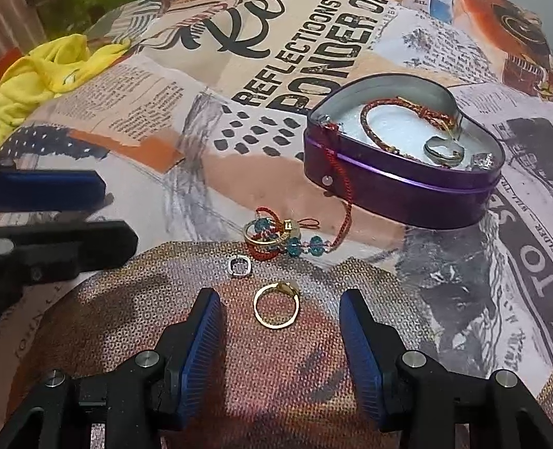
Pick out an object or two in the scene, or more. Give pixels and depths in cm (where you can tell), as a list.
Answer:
- red-gold bracelet (396, 123)
- gold ring (277, 305)
- purple heart-shaped tin (396, 193): 13.5 cm
- small silver ring (240, 267)

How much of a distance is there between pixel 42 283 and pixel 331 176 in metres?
0.128

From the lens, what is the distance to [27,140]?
16.9 centimetres

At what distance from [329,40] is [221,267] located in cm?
24.9

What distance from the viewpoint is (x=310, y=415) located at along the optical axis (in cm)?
9.6

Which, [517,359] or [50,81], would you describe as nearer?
[517,359]

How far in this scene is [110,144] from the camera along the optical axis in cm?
15.7

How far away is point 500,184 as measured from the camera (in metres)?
0.155

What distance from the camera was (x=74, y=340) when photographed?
4.03 inches

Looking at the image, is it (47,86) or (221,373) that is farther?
(47,86)

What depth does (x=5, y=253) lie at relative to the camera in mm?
65

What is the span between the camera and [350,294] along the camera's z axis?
0.114 meters

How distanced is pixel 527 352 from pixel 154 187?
0.187m

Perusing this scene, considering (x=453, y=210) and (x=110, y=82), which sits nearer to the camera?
(x=453, y=210)

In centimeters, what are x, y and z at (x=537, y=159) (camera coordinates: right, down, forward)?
(18.4, -4.5, 16.8)

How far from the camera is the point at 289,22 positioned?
290 mm

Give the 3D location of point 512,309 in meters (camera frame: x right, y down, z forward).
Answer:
(0.103, 0.038, 0.109)

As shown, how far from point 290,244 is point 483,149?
11.0cm
